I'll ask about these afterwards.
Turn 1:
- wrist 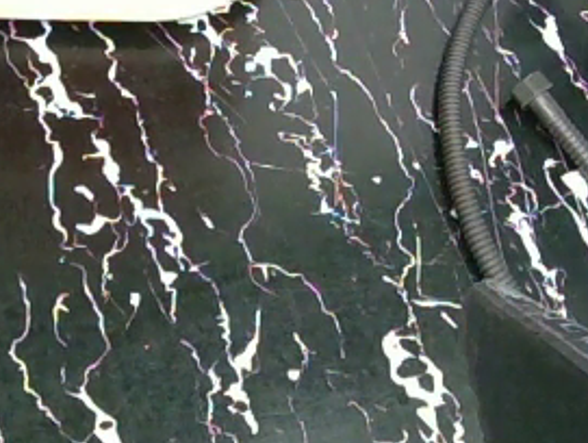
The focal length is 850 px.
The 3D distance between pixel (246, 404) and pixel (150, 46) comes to 22.3 cm.
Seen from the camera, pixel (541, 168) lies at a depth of 51.6 cm.
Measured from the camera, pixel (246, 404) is 42.6 cm away.
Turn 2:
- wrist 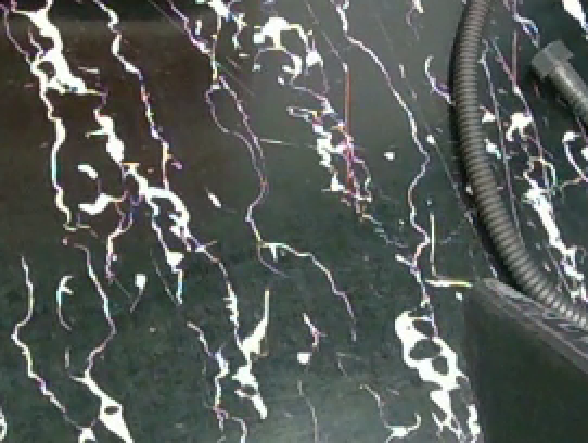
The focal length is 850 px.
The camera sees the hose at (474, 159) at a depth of 47.1 cm.
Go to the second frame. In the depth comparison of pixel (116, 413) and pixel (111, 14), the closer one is pixel (116, 413).
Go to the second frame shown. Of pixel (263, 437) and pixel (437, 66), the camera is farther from pixel (437, 66).
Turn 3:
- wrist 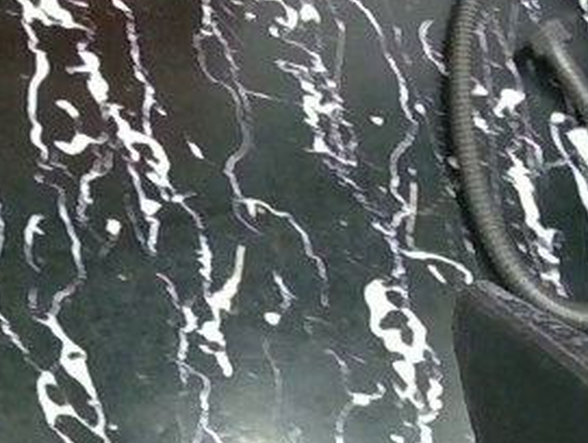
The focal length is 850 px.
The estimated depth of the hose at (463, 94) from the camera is 46.8 cm.
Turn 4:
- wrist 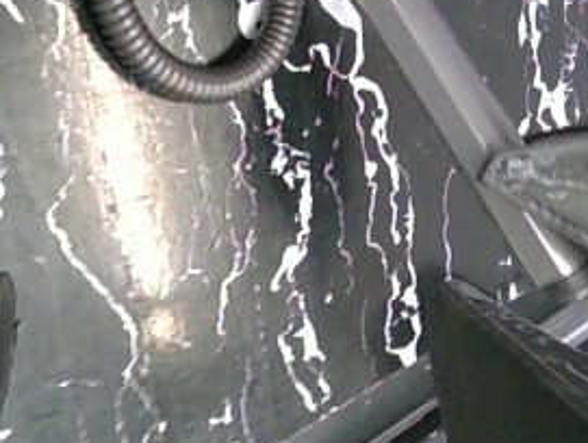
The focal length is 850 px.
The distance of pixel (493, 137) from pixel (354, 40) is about 8.4 cm.
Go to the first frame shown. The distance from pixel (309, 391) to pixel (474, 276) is 11.6 cm.
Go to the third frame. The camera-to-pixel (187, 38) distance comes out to 45.7 cm.
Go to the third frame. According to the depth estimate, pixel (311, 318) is 42.4 cm from the camera.
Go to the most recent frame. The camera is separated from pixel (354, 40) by 35.9 cm.
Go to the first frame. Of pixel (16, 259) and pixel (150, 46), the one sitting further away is pixel (150, 46).
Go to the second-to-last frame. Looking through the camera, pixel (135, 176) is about 42.6 cm away.
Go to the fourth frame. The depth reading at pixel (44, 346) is 28.4 cm.
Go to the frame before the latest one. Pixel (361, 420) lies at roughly 41.5 cm from the camera.
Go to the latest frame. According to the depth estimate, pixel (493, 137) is 30.6 cm from the camera.
